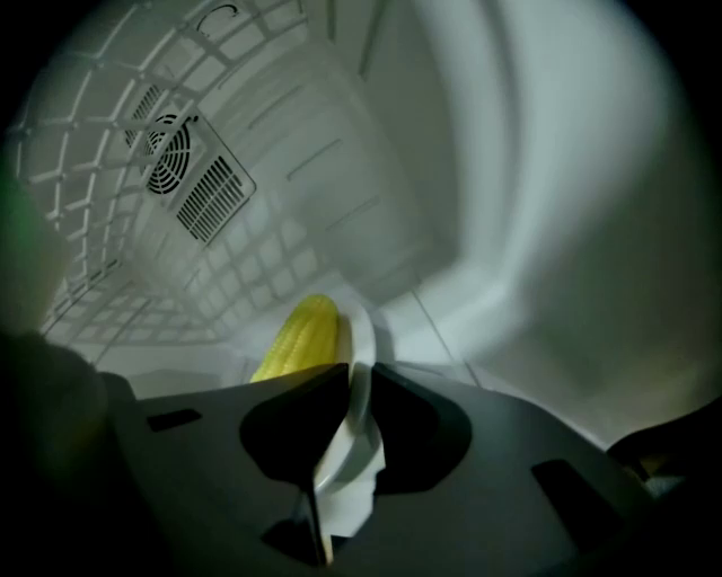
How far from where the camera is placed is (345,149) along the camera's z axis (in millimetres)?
129

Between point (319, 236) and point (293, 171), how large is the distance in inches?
2.67

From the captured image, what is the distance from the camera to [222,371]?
0.688 ft

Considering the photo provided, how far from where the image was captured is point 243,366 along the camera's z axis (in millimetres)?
238

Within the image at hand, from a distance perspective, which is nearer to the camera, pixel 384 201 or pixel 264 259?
pixel 384 201

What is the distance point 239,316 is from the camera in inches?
8.36

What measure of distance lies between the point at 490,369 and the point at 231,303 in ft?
0.924

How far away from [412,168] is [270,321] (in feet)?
0.804

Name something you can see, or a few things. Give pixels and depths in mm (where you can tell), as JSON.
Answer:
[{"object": "corn", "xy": [299, 335]}, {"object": "plate", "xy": [359, 388], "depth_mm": 103}]

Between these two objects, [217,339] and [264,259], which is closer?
[264,259]

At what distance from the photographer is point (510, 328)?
0.084 m

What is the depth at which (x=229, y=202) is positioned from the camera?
0.143 meters

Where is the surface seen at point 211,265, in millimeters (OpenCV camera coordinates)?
(-187, -24, 174)

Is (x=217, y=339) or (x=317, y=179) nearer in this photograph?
(x=317, y=179)

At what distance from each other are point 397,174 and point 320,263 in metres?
0.119

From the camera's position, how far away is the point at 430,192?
122mm

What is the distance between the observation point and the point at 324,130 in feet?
0.389

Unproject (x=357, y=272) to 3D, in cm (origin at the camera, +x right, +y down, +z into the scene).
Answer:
(-0.4, -1.4, 19.2)
